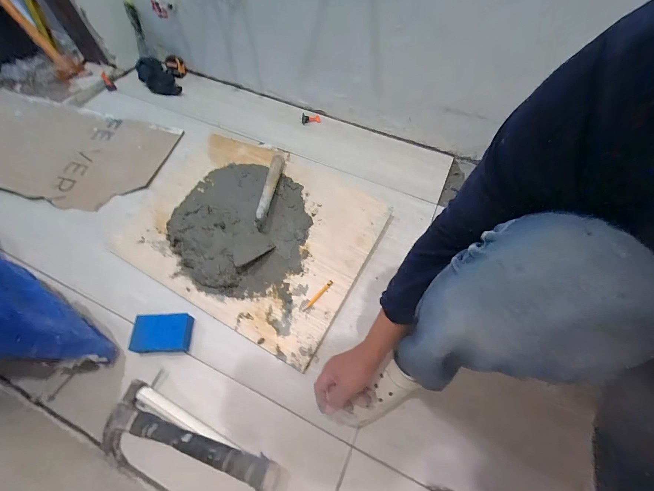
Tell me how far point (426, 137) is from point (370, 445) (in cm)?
81.1

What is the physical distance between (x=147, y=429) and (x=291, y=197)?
1.850 feet

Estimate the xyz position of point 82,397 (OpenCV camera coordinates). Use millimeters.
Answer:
(-487, 303, 566)

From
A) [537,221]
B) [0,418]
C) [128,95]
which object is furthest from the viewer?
[128,95]

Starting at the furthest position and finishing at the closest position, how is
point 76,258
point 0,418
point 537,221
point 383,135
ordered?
1. point 383,135
2. point 76,258
3. point 0,418
4. point 537,221

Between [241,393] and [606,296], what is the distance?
0.582 m

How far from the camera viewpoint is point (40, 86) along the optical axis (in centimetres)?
98.7

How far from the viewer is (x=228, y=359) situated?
23.39 inches

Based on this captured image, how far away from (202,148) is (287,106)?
0.323 meters

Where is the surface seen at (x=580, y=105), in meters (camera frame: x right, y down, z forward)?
(0.203, -0.112, 0.227)

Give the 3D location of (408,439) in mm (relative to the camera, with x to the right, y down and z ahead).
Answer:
(153, 362, 530)

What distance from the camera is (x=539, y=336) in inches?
7.12

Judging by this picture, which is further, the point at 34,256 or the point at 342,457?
the point at 34,256

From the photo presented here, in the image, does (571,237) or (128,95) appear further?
(128,95)

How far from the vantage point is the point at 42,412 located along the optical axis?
526mm

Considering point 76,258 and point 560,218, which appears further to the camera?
point 76,258

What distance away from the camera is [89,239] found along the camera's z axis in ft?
2.402

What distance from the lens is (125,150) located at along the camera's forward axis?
843 mm

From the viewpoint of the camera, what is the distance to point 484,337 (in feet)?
0.698

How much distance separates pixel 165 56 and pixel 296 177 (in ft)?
2.551

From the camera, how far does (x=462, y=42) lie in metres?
0.541

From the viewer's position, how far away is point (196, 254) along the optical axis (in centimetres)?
65.6

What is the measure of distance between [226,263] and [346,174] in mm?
424
